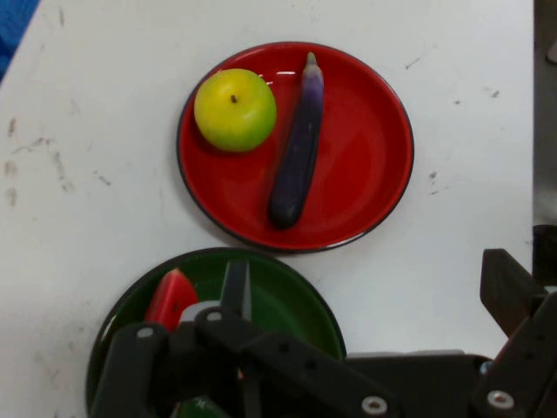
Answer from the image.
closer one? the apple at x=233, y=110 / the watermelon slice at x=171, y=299 the watermelon slice
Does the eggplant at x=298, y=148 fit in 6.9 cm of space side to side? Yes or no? yes
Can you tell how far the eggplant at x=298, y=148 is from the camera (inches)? 20.0 in
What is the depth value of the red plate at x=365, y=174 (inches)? 21.2 in
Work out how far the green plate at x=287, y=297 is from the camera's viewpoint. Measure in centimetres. 47.0 cm
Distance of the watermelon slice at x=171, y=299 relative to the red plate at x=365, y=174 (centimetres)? 23.9 cm
